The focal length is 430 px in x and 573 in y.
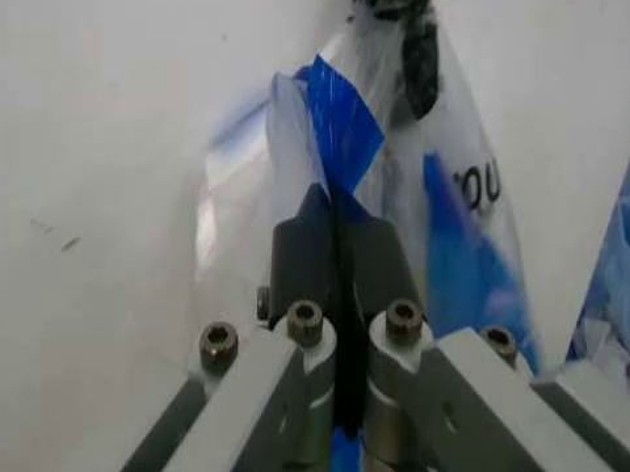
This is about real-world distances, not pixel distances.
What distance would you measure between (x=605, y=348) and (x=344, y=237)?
897 mm

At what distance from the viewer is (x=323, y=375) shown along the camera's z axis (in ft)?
0.291

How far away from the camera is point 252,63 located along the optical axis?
0.301 m

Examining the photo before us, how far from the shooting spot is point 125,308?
314mm

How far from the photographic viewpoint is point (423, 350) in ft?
0.263

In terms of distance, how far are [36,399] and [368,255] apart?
30.4cm

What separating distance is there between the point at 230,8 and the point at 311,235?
0.210 m

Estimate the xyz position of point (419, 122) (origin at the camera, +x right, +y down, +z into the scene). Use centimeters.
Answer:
(8.5, -6.9, 34.8)

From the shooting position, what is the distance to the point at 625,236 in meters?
0.964

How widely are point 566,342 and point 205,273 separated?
69.2 centimetres

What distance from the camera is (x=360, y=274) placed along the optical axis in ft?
0.333

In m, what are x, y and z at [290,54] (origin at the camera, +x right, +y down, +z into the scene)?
(-0.018, -0.102, 0.313)

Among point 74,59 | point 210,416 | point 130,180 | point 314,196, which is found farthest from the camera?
point 130,180

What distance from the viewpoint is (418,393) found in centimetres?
8.3

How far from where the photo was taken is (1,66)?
0.226 metres

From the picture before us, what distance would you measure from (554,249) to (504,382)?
631 millimetres

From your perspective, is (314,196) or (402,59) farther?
(402,59)

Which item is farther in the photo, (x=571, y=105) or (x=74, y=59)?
(x=571, y=105)

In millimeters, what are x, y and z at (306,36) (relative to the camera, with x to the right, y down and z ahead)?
(-6, -112, 315)

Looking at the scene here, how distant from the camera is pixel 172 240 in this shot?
12.43 inches

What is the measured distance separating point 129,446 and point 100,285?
265mm

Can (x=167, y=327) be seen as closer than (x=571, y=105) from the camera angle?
Yes

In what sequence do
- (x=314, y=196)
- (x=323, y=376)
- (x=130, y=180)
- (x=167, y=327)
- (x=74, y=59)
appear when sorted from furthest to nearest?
(x=167, y=327), (x=130, y=180), (x=74, y=59), (x=314, y=196), (x=323, y=376)
